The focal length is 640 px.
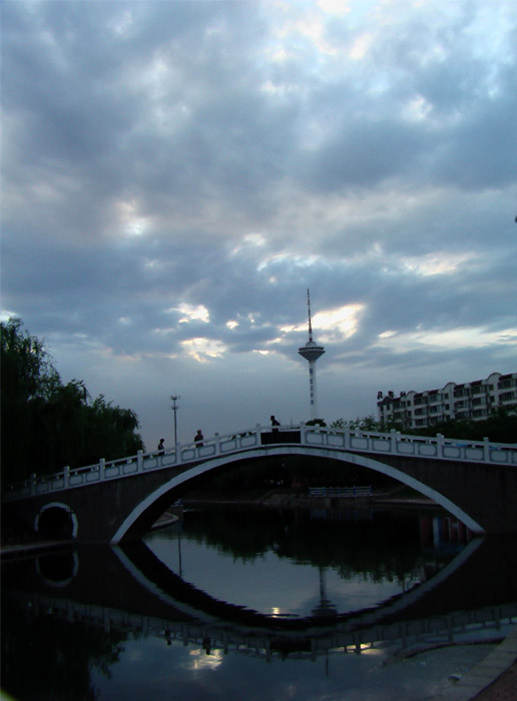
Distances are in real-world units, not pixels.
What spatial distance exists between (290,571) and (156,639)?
275 inches

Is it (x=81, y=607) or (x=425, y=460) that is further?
(x=425, y=460)

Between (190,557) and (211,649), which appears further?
(190,557)

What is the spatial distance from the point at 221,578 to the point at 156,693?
8.90m

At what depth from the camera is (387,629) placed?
35.6 ft

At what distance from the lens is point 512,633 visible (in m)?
8.48

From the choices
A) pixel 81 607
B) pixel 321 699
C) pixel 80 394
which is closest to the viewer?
pixel 321 699

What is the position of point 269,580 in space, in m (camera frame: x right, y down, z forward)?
(0.27, 5.88, 16.30)

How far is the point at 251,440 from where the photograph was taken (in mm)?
23297

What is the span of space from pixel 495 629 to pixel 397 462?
11228 mm

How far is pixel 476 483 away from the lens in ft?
67.3

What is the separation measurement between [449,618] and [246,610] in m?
4.03

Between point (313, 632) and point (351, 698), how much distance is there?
133 inches

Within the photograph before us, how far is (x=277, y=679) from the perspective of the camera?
875 centimetres

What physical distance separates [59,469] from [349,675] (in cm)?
2070

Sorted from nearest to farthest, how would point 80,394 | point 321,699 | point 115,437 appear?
1. point 321,699
2. point 80,394
3. point 115,437

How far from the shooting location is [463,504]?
2066 centimetres

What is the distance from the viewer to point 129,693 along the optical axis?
8438 mm

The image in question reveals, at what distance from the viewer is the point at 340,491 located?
1903 inches

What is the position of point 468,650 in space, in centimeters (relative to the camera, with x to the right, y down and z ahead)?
(298, 426, 905)

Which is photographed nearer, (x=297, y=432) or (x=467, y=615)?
(x=467, y=615)

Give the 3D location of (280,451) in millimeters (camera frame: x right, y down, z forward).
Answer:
(780, 3646, 23094)

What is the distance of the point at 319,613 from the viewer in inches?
485
